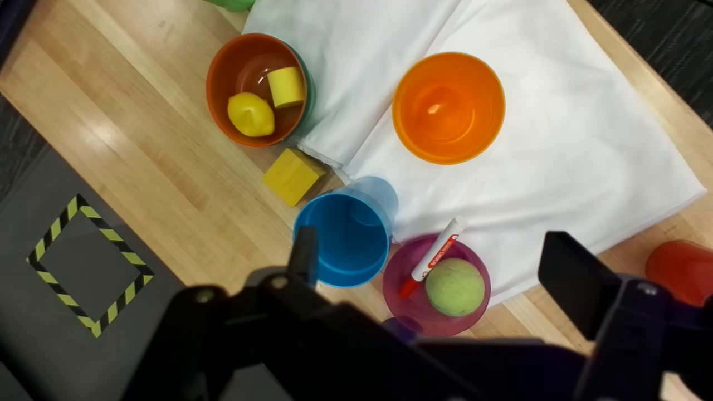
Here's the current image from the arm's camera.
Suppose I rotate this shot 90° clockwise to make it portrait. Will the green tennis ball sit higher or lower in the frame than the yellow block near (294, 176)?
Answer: lower
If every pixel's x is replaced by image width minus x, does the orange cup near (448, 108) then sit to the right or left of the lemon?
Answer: left
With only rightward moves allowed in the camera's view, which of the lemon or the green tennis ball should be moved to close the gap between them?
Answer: the lemon
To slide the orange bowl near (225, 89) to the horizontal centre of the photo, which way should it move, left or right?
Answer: right
